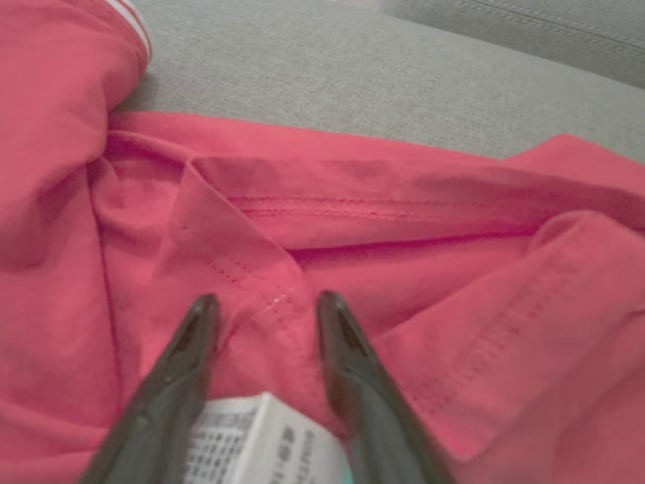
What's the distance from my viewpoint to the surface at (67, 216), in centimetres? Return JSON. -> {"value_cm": 10.9}
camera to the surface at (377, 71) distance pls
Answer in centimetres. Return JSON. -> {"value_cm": 21.5}
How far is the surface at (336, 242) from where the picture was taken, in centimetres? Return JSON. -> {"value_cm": 12.9}
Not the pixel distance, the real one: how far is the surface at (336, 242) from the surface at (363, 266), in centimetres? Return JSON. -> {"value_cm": 1.2}
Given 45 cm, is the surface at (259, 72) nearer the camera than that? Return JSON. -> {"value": true}
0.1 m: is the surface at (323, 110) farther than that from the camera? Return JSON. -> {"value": true}
